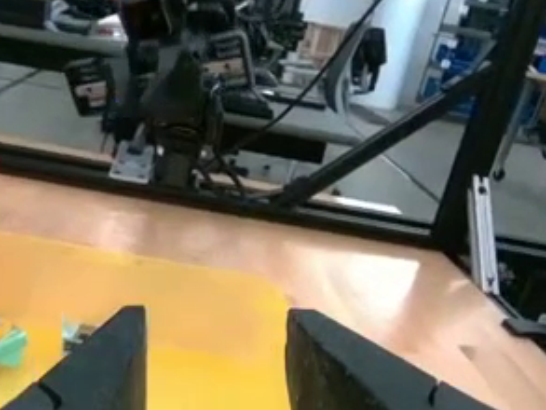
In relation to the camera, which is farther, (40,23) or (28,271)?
(40,23)

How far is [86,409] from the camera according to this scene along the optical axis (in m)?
0.065

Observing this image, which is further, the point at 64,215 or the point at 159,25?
the point at 64,215

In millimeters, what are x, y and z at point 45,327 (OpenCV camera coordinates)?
(-167, 90, 422)

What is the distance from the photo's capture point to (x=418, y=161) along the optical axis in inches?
165.94

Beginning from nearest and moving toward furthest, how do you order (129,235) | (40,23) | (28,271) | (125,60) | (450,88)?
(28,271)
(125,60)
(129,235)
(450,88)
(40,23)

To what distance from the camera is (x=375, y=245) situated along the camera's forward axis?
78.4 centimetres

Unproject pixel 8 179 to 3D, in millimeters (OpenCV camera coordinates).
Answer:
(-324, -32, 699)

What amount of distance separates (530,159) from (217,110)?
18.134 ft

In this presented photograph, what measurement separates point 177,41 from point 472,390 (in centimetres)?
39.3

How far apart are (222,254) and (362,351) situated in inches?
21.90

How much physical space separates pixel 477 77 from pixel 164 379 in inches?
21.61

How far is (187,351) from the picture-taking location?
445 mm

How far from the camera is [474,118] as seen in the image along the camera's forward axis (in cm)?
79.1

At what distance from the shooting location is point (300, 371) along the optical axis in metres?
0.097

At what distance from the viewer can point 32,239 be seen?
40.6cm

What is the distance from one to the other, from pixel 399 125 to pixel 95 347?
71.3 centimetres

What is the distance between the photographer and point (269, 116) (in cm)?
106.2

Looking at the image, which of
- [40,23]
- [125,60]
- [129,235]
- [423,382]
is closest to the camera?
[423,382]

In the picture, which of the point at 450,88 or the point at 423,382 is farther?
the point at 450,88

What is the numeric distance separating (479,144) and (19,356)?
1.999 feet

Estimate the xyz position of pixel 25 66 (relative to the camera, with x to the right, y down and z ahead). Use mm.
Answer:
(-440, -249, 1021)

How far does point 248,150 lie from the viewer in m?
1.087
